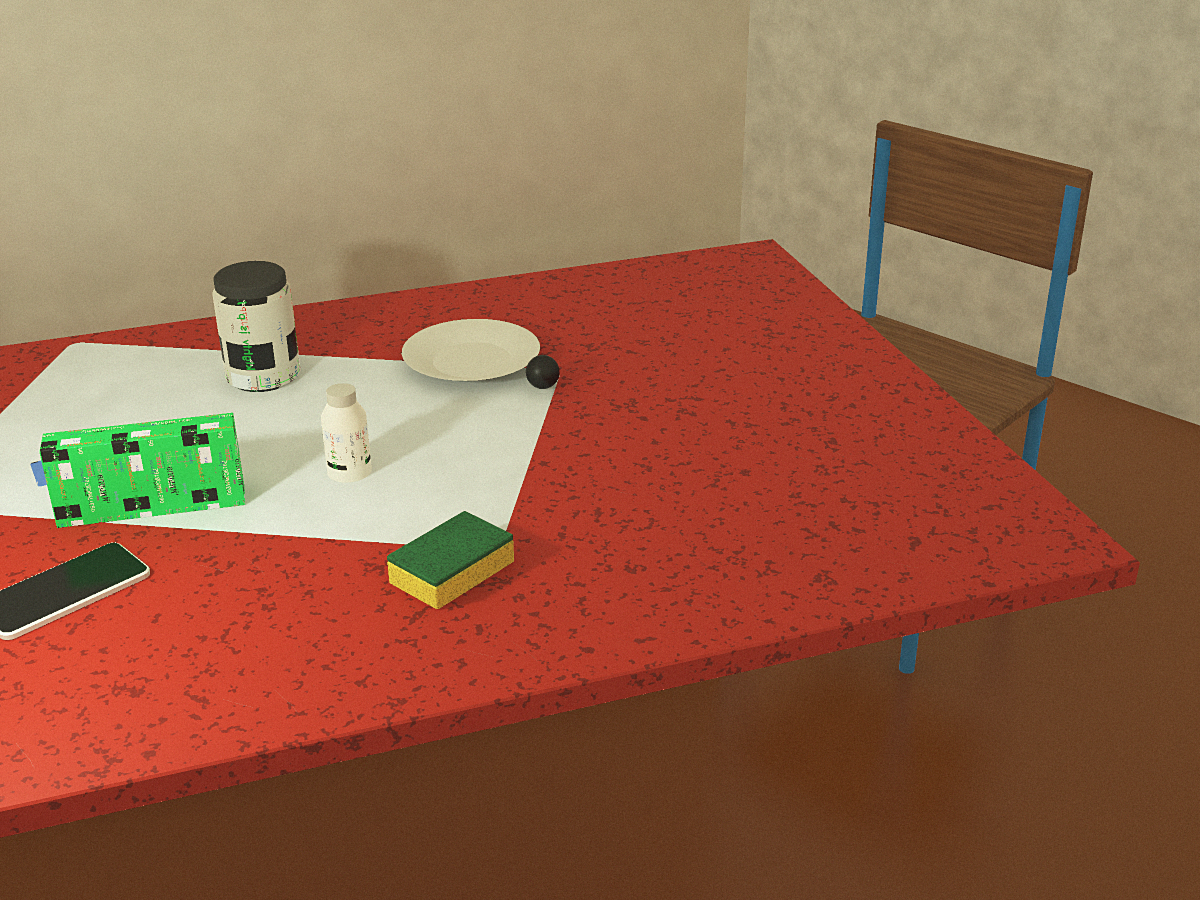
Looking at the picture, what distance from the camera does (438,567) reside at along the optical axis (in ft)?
4.463

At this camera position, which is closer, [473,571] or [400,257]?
[473,571]

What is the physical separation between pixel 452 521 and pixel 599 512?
0.159 metres

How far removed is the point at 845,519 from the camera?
4.868 ft

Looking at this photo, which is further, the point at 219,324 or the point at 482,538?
the point at 219,324

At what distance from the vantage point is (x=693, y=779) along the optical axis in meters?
2.452

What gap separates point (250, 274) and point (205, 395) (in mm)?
153

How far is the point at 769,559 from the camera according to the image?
142.4 cm

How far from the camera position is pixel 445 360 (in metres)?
1.785

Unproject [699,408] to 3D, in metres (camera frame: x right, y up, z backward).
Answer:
(0.114, 0.047, -1.685)

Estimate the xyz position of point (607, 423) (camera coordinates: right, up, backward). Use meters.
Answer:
(0.008, 0.030, -1.657)

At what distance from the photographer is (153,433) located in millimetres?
1462

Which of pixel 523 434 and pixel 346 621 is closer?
pixel 346 621

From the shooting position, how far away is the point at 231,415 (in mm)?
1493

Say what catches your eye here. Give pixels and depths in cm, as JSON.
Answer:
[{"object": "box", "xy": [143, 469], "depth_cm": 146.8}, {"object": "ball", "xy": [542, 371], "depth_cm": 170.2}]

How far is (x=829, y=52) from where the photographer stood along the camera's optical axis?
3.766 meters

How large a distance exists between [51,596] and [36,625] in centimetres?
4.0

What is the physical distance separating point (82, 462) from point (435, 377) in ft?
1.393
